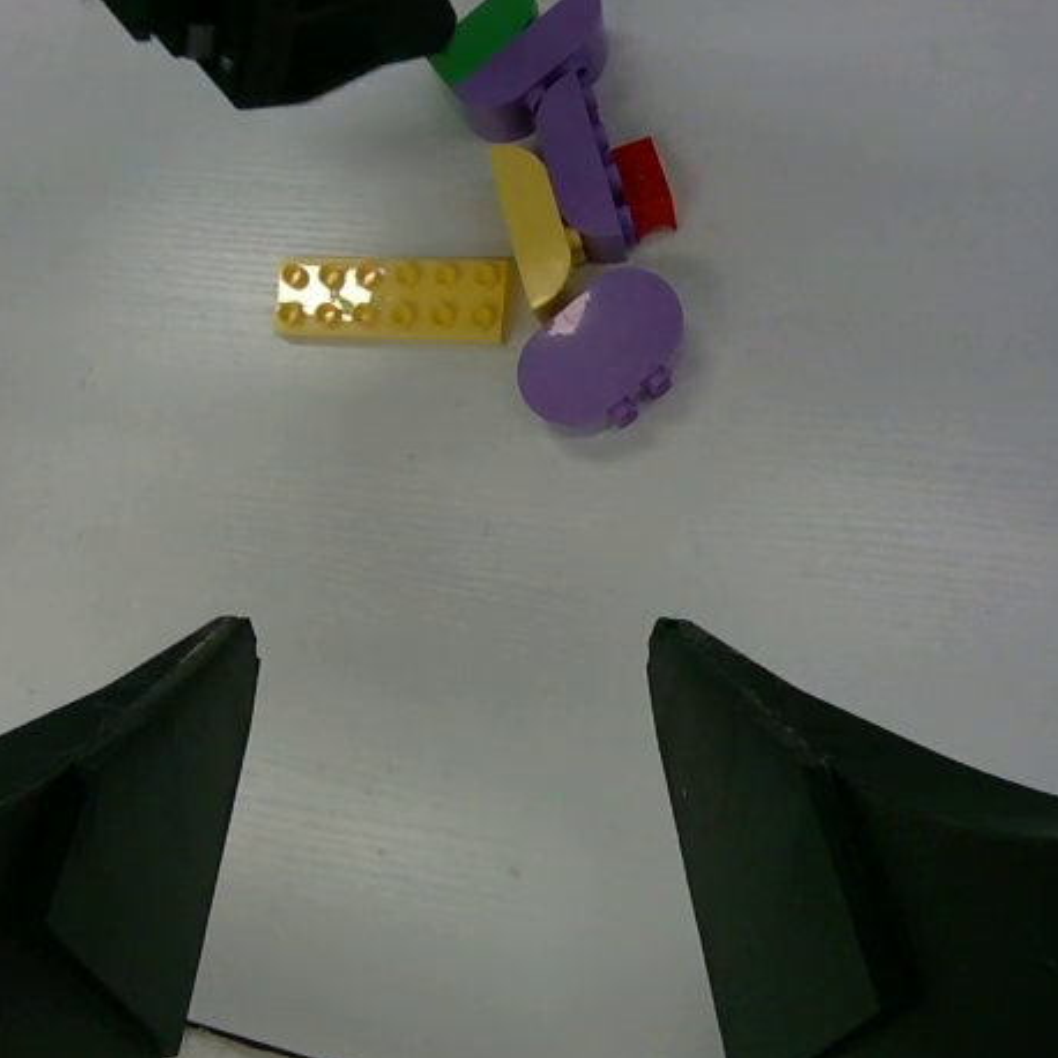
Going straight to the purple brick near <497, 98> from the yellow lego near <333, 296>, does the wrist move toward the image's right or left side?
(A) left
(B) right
B
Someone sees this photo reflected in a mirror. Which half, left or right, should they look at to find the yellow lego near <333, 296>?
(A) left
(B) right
B
